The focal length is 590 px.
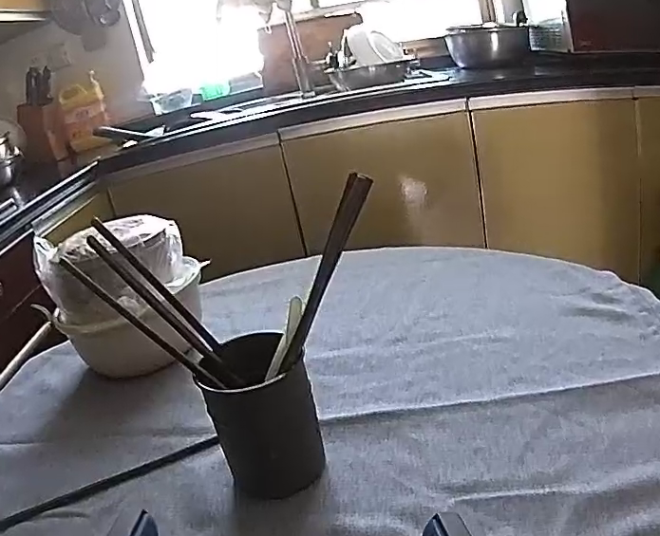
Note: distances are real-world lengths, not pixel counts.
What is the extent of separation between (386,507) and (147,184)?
110.2 centimetres

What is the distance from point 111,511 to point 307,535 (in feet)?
0.564

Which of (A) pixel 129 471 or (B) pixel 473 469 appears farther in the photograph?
(A) pixel 129 471

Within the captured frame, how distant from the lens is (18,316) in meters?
0.861

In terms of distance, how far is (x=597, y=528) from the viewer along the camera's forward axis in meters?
0.323

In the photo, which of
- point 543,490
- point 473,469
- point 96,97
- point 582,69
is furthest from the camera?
point 96,97

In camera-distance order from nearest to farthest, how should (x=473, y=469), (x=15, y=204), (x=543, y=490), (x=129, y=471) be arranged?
(x=543, y=490) → (x=473, y=469) → (x=129, y=471) → (x=15, y=204)

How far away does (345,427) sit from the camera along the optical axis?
0.479m

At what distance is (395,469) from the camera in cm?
41.9

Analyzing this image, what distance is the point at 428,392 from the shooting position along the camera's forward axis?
1.653 feet

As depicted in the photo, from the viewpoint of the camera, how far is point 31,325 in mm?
894

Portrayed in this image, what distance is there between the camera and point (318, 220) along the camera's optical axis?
53.09 inches

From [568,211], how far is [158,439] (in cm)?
114.4

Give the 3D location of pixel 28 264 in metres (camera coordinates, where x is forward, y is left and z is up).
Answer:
(0.926, 0.521, 0.022)

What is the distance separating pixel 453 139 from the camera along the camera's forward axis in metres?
1.279

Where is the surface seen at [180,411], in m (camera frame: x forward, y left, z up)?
(0.545, 0.146, -0.138)

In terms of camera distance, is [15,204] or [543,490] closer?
[543,490]

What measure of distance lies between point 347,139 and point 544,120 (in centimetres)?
45.6

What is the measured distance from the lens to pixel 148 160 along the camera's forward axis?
129.4 cm

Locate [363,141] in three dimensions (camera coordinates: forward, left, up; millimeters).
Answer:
(1286, -76, 283)

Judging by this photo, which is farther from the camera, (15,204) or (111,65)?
(111,65)

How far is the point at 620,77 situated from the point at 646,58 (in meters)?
0.207

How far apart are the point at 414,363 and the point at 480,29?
1295mm
